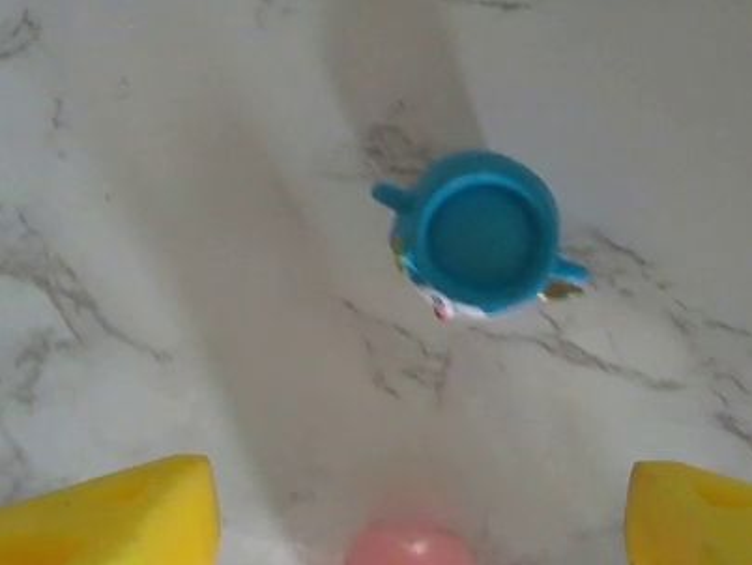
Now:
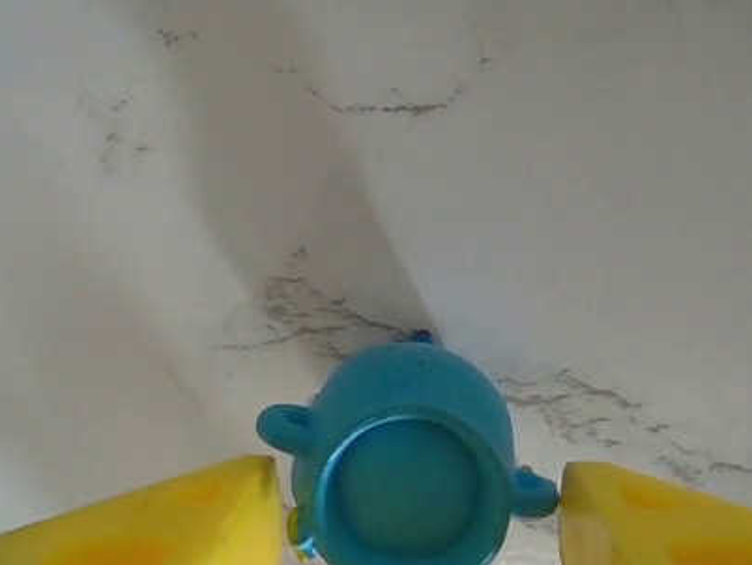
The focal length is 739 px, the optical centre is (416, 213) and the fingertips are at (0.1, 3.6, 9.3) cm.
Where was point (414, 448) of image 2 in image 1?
[490, 206]
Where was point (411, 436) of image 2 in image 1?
[489, 199]
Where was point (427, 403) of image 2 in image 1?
[503, 173]
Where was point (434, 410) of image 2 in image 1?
[510, 180]
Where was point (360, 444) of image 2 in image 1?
[450, 202]
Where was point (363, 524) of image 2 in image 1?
[449, 259]
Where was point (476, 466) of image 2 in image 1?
[534, 224]
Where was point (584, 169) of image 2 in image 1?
[632, 70]
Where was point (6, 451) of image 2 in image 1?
[143, 238]
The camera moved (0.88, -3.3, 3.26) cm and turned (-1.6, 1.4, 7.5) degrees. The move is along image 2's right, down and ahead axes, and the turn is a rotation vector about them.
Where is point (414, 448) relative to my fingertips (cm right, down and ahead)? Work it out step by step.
Match in image 1: (490, 206)
Lens distortion: small
Without the rotation = (490, 206) rotated by (1.6, -1.4, -7.5) degrees = (469, 177)
Parallax in y = 177 - 448 = -271 px
Pixels from centre = 177 - 213 = -36 px
Depth = (focal length * move down - pixels from centre * move ahead) / parallax = (739 * (-3.3) - (-36) * 3.26) / (-271) = (-2438.7 - (-117.36)) / (-271) = -2321.34 / (-271) = 8.6 cm
Right of the camera = (x - centre x) * depth / focal length = (414 - 416) * 8.6 / 739 = 0.0 cm
Down from the camera = (y - centre y) * depth / focal length = (448 - 213) * 8.6 / 739 = 2.7 cm
Offset = (right, down, depth) - fingertips = (0.0, 2.7, 8.6) - (0.1, 3.6, 9.3) = (-0.1, -0.9, -0.7) cm
If I closed now, would that point be between the fingertips? maybe
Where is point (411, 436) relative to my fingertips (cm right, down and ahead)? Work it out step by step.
Match in image 1: (489, 199)
Lens distortion: small
Without the rotation = (489, 199) rotated by (1.6, -1.4, -7.5) degrees = (467, 170)
Parallax in y = 170 - 436 = -266 px
Pixels from centre = 170 - 213 = -43 px
Depth = (focal length * move down - pixels from centre * move ahead) / parallax = (739 * (-3.3) - (-43) * 3.26) / (-266) = (-2438.7 - (-140.18)) / (-266) = -2298.52 / (-266) = 8.6 cm
Right of the camera = (x - centre x) * depth / focal length = (411 - 416) * 8.6 / 739 = -0.1 cm
Down from the camera = (y - centre y) * depth / focal length = (436 - 213) * 8.6 / 739 = 2.6 cm
Offset = (right, down, depth) - fingertips = (-0.1, 2.6, 8.6) - (0.1, 3.6, 9.3) = (-0.2, -1.0, -0.7) cm
If I closed now, would that point be between the fingertips? maybe
